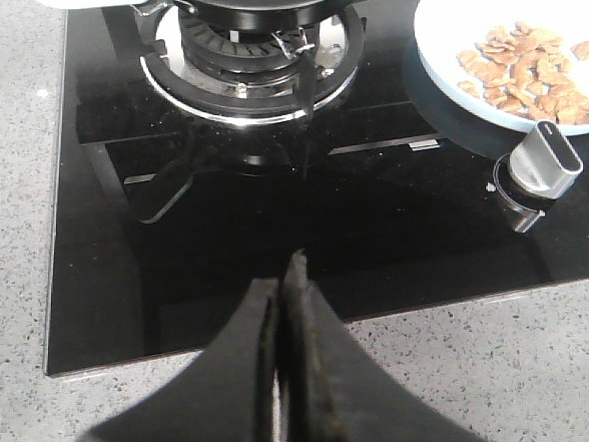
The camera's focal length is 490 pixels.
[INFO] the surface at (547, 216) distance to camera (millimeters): 326
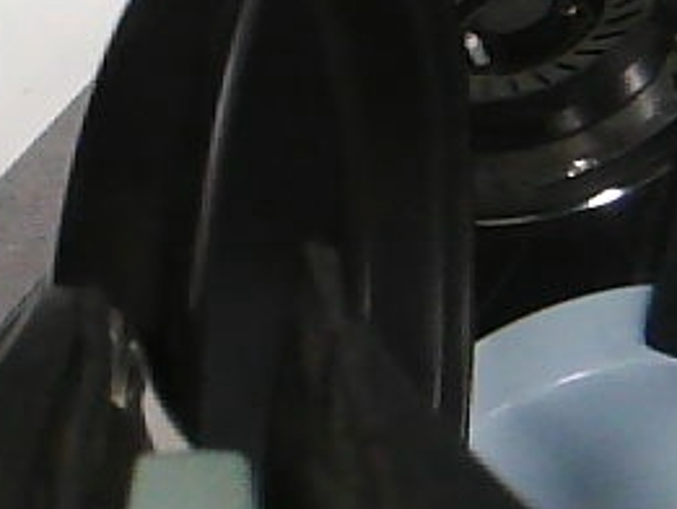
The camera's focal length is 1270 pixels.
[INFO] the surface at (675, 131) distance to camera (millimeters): 469
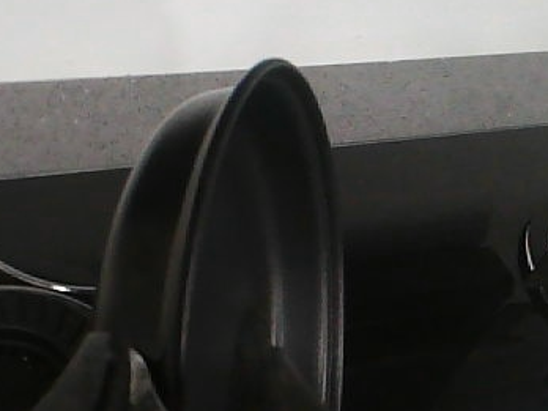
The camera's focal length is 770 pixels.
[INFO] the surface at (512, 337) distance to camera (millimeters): 485
